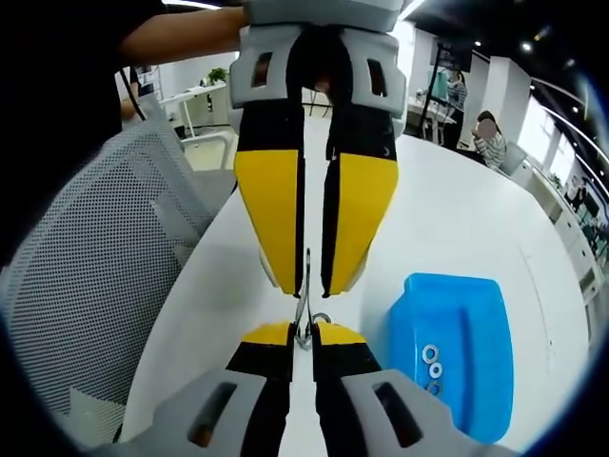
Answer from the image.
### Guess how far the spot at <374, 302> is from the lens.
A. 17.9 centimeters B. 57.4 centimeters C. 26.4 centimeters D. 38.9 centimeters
A

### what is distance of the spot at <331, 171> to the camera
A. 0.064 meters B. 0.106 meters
A

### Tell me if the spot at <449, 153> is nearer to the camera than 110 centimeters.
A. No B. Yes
B

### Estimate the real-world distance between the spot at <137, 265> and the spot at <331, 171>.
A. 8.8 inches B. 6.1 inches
A

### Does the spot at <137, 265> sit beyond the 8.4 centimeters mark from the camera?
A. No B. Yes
B

